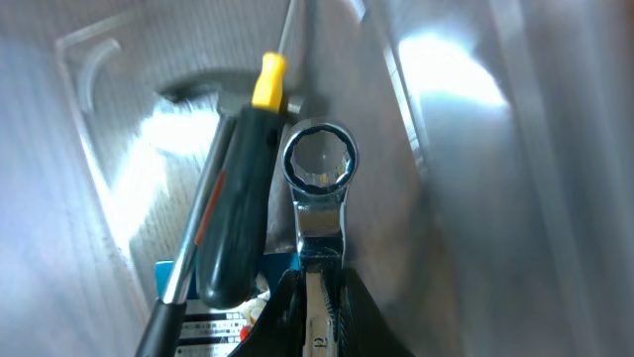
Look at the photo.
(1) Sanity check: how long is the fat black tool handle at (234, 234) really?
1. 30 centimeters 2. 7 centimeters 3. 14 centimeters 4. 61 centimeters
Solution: 2
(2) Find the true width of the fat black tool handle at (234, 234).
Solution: 2 centimeters.
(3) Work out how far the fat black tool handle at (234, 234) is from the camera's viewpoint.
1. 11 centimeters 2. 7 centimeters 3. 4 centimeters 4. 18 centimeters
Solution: 1
